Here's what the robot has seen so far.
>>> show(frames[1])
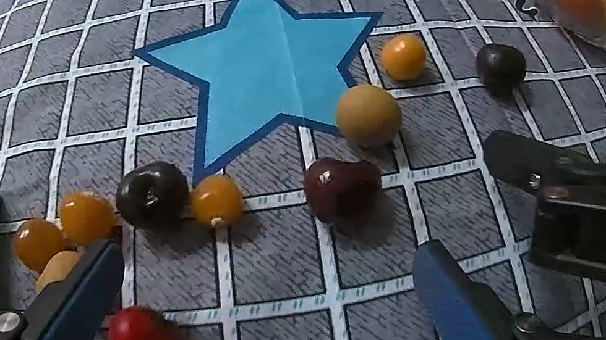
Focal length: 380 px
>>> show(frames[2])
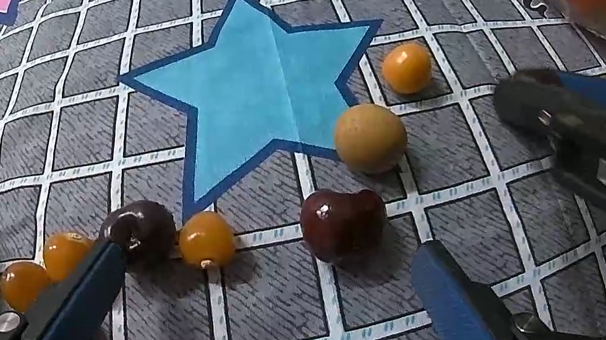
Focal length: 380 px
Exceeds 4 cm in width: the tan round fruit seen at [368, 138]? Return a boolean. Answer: false
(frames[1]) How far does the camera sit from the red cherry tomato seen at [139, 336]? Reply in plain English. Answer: The range from the camera to the red cherry tomato seen at [139, 336] is 10.8 cm.
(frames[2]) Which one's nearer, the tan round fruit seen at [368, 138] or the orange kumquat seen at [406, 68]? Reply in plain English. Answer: Of the tan round fruit seen at [368, 138] and the orange kumquat seen at [406, 68], the shallower in depth is the tan round fruit.
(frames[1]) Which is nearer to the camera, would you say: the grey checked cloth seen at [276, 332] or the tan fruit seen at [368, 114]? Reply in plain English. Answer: Between the grey checked cloth seen at [276, 332] and the tan fruit seen at [368, 114], the one closer to the camera is the grey checked cloth.
